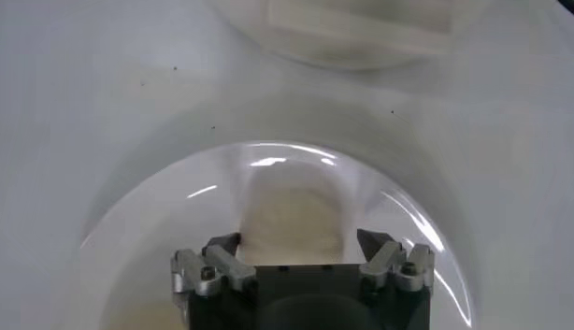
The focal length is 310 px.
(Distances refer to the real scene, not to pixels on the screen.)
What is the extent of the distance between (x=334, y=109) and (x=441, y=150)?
0.334 ft

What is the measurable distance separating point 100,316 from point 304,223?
0.551ft

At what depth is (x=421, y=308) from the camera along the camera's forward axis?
0.137m

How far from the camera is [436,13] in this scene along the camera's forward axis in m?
0.271

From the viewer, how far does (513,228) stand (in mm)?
264

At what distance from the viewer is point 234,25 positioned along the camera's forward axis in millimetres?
273

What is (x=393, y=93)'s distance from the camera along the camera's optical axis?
10.73 inches

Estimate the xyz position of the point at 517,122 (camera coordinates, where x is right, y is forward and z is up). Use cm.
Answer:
(20.9, 27.4, 3.8)

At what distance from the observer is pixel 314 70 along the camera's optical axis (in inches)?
10.71

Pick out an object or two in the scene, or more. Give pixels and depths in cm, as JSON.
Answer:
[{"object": "plate", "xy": [169, 237], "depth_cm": 24.1}]

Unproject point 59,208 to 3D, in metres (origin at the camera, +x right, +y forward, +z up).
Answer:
(-0.186, 0.252, -0.035)

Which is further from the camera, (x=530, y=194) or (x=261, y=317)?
(x=530, y=194)

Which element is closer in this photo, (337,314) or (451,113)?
(337,314)

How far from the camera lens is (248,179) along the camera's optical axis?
0.793ft

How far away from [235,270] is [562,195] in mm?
297

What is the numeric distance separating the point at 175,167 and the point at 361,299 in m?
0.161

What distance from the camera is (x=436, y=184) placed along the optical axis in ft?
0.872

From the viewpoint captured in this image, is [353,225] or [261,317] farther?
[353,225]
